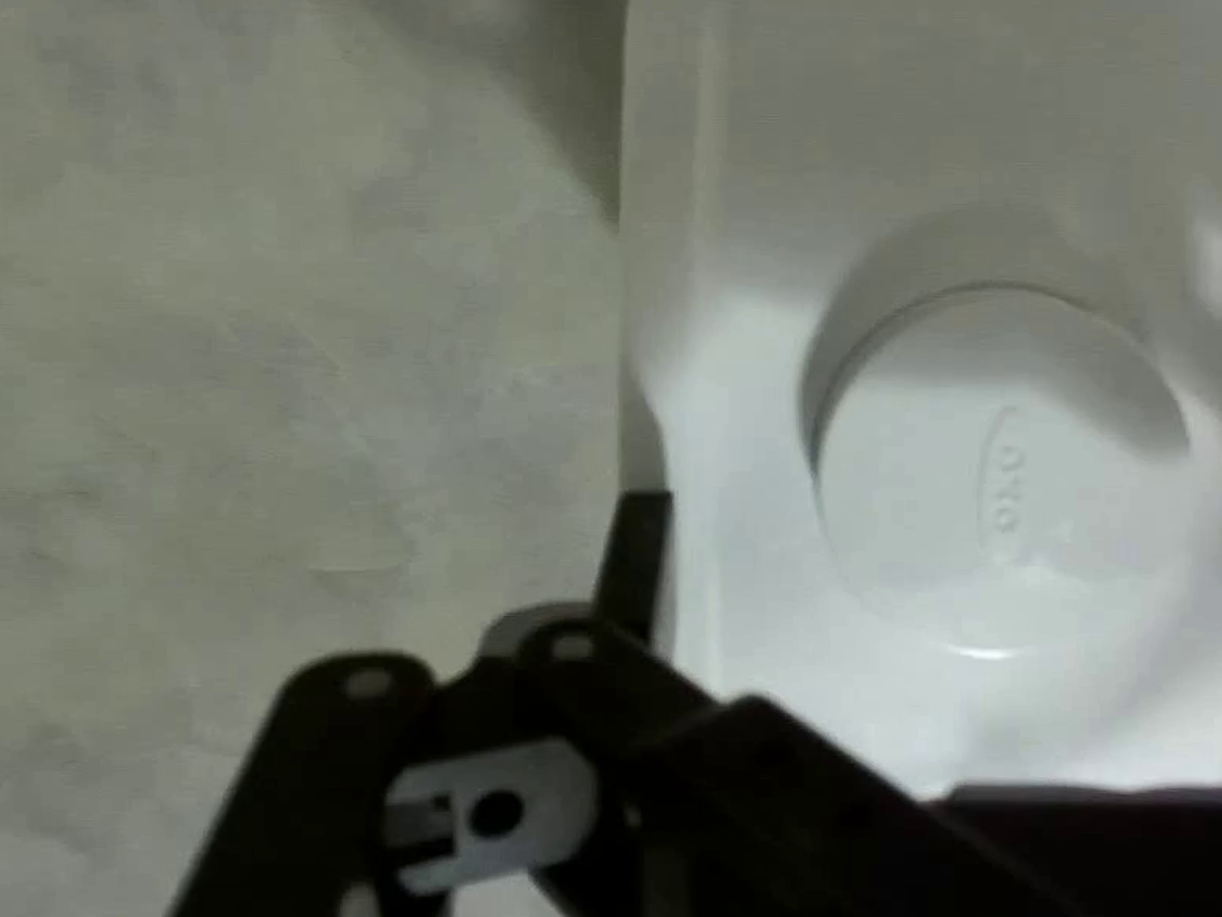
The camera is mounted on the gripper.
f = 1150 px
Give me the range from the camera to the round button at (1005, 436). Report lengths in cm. The camera is separated from the round button at (1005, 436) by 16.0 cm.
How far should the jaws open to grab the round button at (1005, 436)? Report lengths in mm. Edge to edge, the round button at (1005, 436) spans 52 mm.
